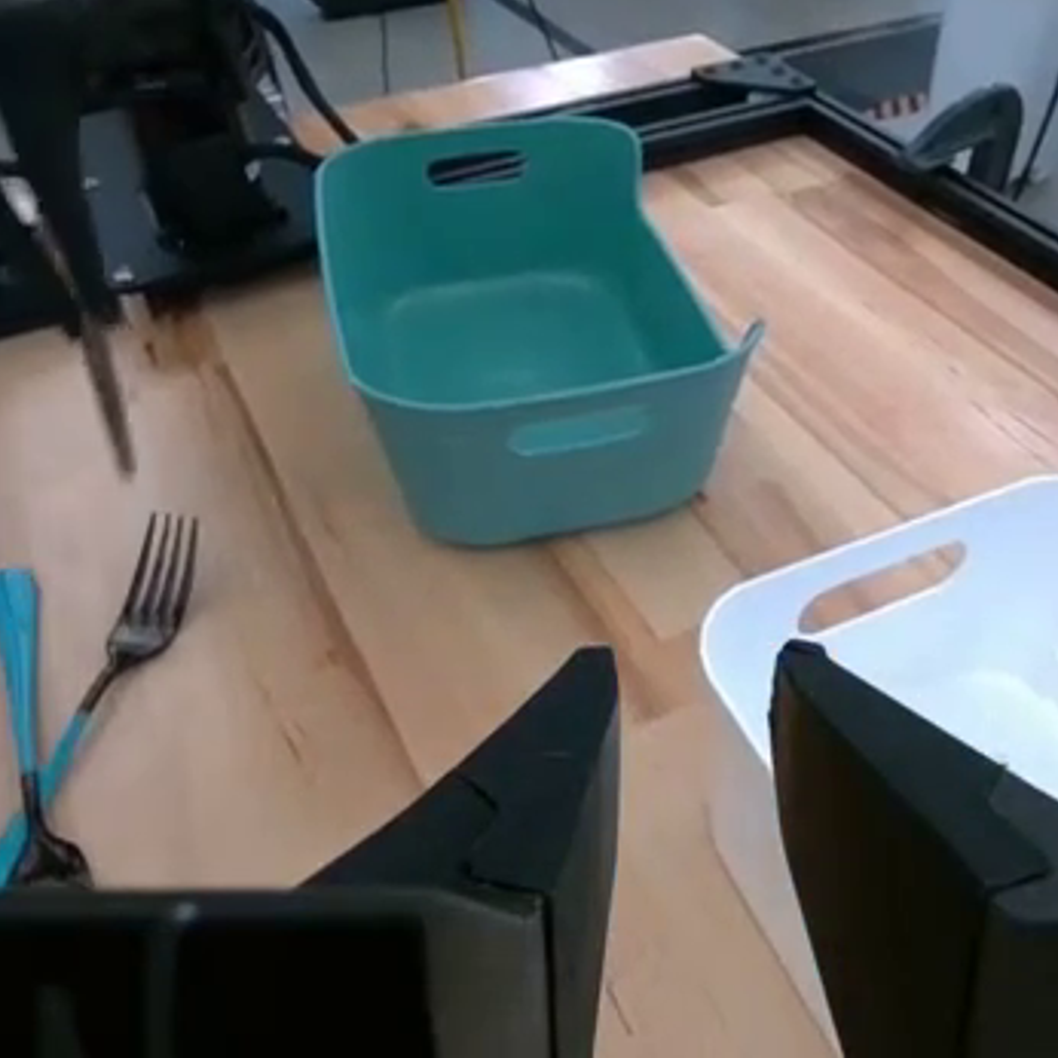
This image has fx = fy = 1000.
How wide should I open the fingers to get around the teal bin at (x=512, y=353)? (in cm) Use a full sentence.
The real-world width of the teal bin at (x=512, y=353) is close to 15.1 cm.
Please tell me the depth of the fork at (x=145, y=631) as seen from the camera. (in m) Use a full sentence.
Looking through the camera, the fork at (x=145, y=631) is about 0.342 m away.
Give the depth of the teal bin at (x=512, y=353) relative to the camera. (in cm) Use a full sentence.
From the lens, the teal bin at (x=512, y=353) is about 46.2 cm away.
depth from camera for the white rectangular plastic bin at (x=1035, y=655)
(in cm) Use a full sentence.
The range from the camera to the white rectangular plastic bin at (x=1035, y=655) is 32.1 cm.
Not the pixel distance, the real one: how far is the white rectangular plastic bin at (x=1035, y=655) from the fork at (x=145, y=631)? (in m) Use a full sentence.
The Euclidean distance from the white rectangular plastic bin at (x=1035, y=655) to the fork at (x=145, y=631) measures 0.299 m.
